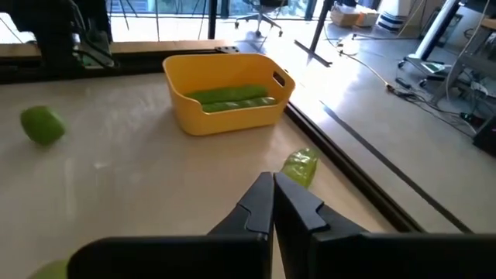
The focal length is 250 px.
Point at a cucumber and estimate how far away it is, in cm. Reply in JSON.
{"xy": [300, 163], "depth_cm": 33.6}
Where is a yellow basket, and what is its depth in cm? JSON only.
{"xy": [205, 72], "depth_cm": 47.4}
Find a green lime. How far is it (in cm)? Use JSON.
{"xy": [42, 123], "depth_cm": 32.4}
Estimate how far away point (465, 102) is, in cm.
277.7
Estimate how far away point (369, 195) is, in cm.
36.2
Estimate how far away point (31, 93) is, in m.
0.428
